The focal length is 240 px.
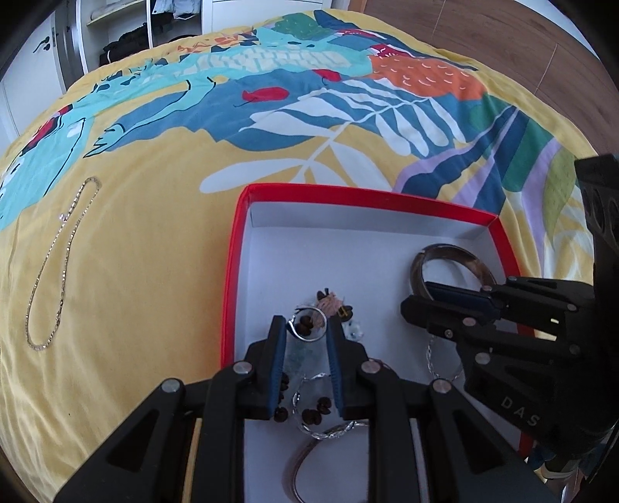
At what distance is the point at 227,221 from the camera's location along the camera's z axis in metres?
0.154

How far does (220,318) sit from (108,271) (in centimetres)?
9.7

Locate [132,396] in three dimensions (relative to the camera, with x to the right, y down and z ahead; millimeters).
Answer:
(-103, 80, 96)

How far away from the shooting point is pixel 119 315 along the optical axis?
11.6 centimetres

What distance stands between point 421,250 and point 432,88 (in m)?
0.363

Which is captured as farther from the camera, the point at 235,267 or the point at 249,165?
the point at 249,165

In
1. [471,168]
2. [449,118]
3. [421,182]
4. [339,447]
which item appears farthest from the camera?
[449,118]

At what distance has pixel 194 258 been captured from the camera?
5.52 inches

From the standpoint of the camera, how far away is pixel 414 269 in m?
0.152

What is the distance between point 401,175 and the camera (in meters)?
0.193

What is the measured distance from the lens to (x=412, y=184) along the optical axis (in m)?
0.191

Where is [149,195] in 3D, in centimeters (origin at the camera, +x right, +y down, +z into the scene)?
(-12.7, -5.3, 15.7)

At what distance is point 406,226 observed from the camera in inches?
6.42

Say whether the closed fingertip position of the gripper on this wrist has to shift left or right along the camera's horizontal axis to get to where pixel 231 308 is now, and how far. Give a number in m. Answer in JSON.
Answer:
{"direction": "left", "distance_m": 0.034}

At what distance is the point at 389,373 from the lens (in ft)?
0.239

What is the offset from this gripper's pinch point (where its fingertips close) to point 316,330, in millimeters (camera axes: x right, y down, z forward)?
(6, 4, 0)

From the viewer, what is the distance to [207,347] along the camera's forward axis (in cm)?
11.8

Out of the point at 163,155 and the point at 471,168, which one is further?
the point at 471,168

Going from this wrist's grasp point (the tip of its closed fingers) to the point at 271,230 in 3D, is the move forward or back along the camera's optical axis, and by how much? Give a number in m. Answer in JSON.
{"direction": "forward", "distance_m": 0.026}

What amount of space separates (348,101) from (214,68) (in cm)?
26.7

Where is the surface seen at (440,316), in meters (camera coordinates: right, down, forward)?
(0.075, 0.031, 0.117)

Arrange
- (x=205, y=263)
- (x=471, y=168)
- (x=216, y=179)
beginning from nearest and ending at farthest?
(x=205, y=263)
(x=216, y=179)
(x=471, y=168)

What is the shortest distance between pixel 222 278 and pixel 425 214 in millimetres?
145

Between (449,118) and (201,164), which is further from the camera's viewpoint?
(449,118)

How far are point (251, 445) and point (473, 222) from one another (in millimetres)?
221

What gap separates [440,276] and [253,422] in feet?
0.521

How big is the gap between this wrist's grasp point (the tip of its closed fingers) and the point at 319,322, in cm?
0.8
